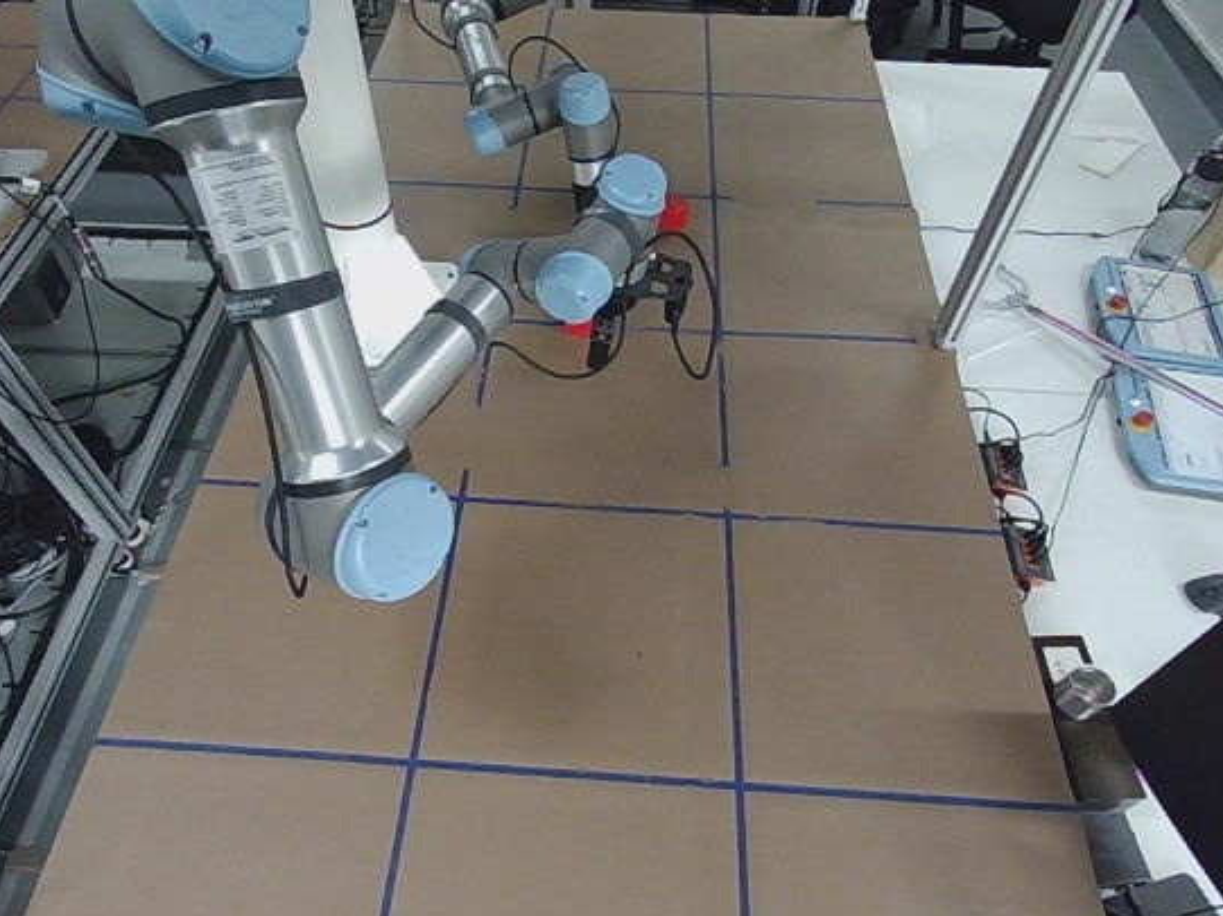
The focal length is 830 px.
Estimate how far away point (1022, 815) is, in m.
0.985
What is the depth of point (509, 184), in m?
1.723
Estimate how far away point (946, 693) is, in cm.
107.7
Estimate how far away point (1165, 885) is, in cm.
103.3
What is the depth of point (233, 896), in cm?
93.7
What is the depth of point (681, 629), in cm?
112.9
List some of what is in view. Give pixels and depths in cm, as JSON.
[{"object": "reacher grabber stick", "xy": [1070, 331], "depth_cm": 161.0}, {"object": "metal cup", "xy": [1081, 693], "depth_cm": 108.8}, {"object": "black computer monitor", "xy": [1215, 727], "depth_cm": 85.2}, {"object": "orange black power strip", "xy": [1027, 541], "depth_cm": 128.9}, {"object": "aluminium frame post", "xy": [1093, 37], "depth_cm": 101.6}, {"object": "black computer mouse", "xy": [1221, 591], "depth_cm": 125.7}]
